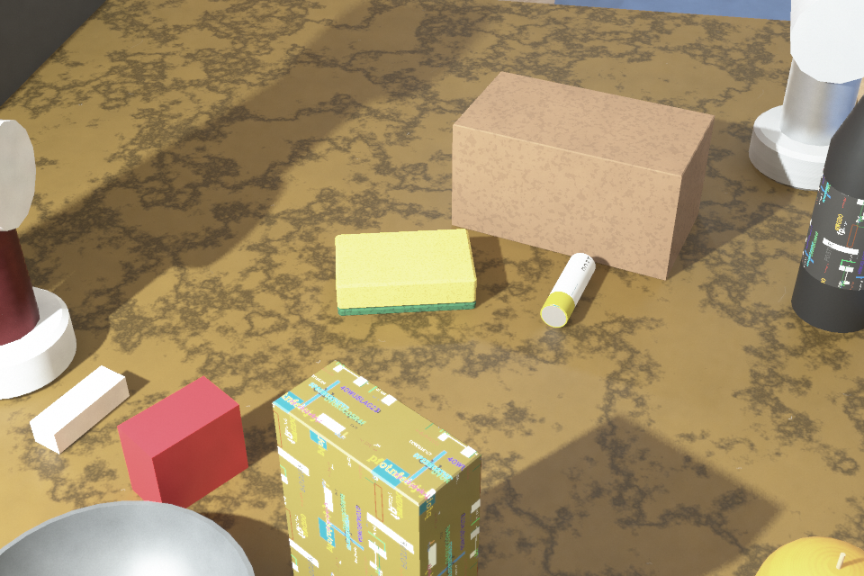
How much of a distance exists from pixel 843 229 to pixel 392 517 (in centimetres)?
43.0

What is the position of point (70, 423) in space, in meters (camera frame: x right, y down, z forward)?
(-0.235, 0.088, 0.728)

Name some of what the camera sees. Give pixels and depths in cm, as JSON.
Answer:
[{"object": "box", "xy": [580, 172], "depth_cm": 85.0}, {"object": "battery", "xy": [568, 290], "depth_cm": 83.1}]

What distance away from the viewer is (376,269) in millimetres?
838

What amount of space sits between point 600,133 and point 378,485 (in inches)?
17.61

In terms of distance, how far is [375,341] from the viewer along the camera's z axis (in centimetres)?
81.7

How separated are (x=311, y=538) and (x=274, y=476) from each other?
0.480 feet

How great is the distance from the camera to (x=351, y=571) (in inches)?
21.96

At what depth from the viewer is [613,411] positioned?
0.759 m

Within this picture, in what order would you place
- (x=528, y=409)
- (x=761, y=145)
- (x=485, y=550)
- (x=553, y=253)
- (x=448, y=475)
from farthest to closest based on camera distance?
(x=761, y=145), (x=553, y=253), (x=528, y=409), (x=485, y=550), (x=448, y=475)

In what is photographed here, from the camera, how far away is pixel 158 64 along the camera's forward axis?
1.169 meters

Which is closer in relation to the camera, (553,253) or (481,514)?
(481,514)

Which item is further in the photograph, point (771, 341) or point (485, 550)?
point (771, 341)

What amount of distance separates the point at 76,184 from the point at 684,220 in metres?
0.523

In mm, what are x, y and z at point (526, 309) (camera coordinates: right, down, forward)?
(72, 16, 846)

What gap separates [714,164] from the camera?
1.009 metres

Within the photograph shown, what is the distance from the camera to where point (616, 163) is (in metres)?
0.831

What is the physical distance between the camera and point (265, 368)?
795 millimetres
